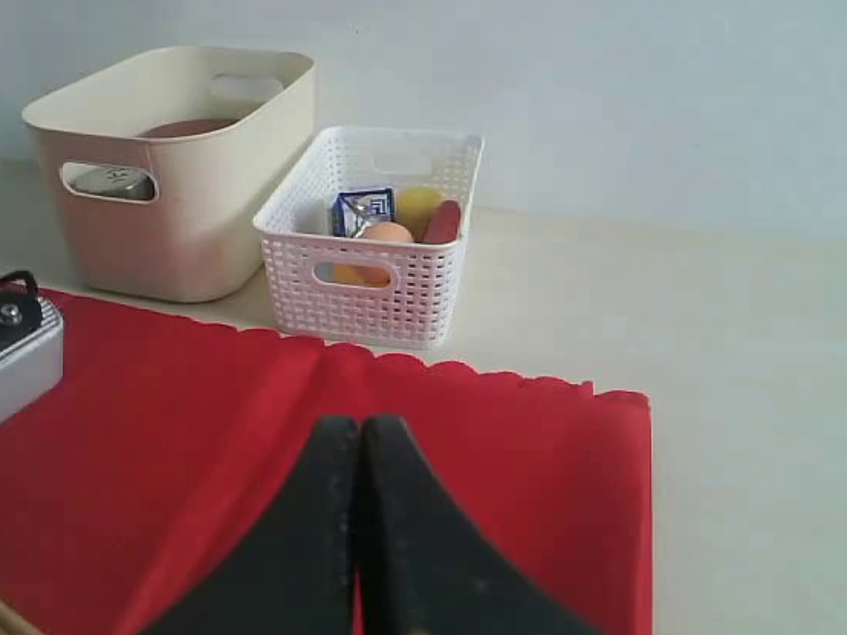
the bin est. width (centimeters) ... 18.3
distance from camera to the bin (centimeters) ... 54.6
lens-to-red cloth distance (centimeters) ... 43.5
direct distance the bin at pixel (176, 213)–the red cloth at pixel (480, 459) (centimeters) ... 27.4
